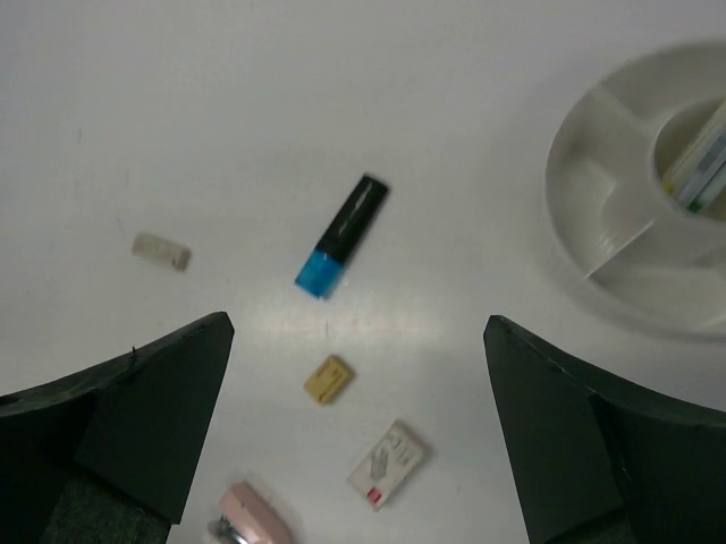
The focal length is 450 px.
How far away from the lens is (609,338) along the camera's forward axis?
0.969ft

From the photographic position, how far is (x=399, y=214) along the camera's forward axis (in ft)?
1.151

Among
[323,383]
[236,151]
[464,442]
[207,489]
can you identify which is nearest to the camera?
[464,442]

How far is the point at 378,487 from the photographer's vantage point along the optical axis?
310 millimetres

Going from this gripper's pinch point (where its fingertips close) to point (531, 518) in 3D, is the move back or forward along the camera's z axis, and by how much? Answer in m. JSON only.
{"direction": "back", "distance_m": 0.042}

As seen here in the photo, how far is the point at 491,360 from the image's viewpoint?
144mm

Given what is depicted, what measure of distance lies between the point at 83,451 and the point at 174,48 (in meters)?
0.475

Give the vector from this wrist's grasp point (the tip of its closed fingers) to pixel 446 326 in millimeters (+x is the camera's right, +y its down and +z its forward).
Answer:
(60, 24, 177)

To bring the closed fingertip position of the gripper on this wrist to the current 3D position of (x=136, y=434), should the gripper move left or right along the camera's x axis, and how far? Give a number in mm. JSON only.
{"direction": "left", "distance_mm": 44}

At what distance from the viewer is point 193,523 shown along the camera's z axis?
0.356 metres

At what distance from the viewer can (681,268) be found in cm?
26.4

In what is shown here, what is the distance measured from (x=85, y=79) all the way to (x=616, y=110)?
20.24 inches

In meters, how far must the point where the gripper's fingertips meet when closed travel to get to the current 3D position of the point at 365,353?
0.196

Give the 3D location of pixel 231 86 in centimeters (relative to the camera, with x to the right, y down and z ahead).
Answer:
(-13.3, -17.2, 41.8)

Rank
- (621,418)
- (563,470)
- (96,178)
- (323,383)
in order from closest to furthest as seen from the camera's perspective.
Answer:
(621,418) → (563,470) → (323,383) → (96,178)

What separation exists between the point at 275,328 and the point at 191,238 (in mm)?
120

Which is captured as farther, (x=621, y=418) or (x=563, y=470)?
(x=563, y=470)

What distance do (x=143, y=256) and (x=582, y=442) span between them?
0.418 metres

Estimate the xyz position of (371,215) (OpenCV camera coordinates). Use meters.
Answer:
(-0.001, -0.041, 0.350)

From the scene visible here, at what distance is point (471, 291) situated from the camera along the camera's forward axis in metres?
0.326

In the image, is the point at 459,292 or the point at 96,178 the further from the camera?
the point at 96,178

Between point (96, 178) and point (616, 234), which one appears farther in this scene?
point (96, 178)

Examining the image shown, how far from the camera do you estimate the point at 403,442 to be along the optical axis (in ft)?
1.030

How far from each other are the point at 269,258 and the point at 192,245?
80 mm

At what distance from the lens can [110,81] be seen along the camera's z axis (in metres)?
0.463

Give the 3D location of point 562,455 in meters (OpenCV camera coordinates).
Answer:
(0.038, 0.038, 0.089)

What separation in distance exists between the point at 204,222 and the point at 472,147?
24.1 cm
